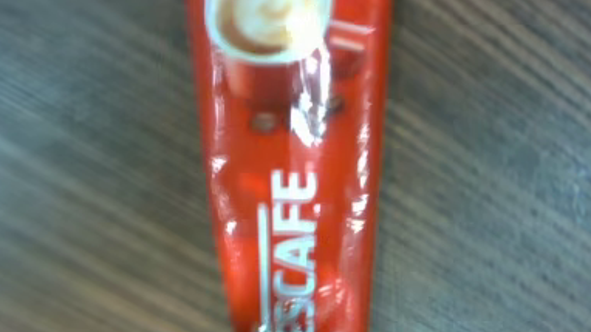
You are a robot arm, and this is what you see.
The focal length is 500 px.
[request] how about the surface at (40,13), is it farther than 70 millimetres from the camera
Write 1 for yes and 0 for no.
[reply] 1
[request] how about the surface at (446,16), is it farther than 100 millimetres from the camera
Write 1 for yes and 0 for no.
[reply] 0
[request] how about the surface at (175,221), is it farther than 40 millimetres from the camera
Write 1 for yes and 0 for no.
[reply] 1
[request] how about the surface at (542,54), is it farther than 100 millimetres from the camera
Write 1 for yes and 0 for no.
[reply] 0
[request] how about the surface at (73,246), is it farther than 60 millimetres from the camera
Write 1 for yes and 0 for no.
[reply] 1
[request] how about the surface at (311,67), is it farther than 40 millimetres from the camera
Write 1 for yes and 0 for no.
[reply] 1
